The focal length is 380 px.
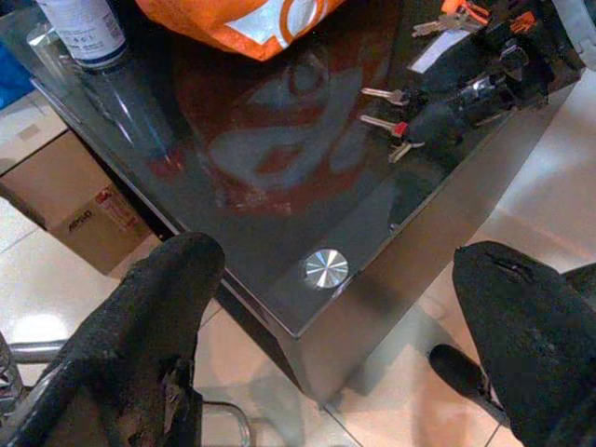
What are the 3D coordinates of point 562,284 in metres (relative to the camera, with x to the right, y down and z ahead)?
(0.051, 0.012, 0.074)

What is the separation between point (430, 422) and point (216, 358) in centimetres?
40.9

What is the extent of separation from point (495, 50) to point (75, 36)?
0.369 meters

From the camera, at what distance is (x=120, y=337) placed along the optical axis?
2.37 inches

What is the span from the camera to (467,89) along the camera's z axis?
0.715 ft

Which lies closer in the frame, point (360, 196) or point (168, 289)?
point (168, 289)

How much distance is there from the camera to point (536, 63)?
0.189m

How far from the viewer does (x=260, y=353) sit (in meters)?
0.750

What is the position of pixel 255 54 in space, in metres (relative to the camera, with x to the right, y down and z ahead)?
(-0.043, -0.158, 0.353)

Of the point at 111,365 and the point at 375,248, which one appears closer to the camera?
the point at 111,365

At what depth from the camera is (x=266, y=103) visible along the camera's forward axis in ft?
1.076

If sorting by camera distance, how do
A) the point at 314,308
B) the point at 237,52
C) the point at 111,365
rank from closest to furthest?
the point at 111,365 < the point at 314,308 < the point at 237,52

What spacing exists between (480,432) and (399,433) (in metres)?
0.133

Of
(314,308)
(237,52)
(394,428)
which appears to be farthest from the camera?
(394,428)

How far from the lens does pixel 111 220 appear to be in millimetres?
800

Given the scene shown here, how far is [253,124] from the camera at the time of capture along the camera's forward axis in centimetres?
31.8

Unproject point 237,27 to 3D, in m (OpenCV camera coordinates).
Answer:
(-0.056, -0.172, 0.331)

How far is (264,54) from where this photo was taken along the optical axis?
0.355 metres

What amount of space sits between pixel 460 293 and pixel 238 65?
326mm

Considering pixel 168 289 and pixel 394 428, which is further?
pixel 394 428

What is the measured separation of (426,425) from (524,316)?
0.691 meters

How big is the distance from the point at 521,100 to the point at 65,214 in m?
0.763

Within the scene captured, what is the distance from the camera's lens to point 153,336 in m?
0.066
